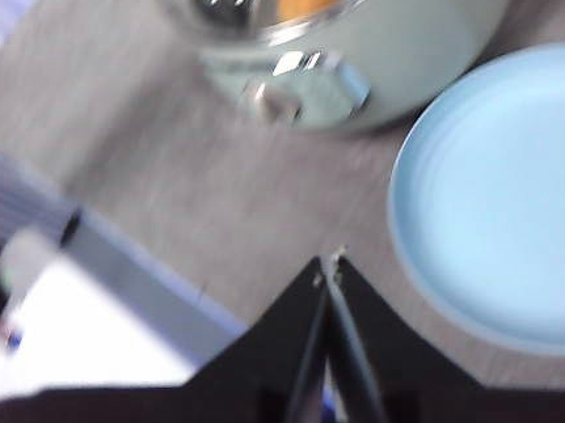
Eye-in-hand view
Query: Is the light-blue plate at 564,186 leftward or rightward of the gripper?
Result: Right
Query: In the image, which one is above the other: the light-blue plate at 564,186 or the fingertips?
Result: The light-blue plate at 564,186
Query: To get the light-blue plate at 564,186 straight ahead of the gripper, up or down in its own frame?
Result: Down
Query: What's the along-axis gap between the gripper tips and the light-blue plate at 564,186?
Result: ~0.220 meters
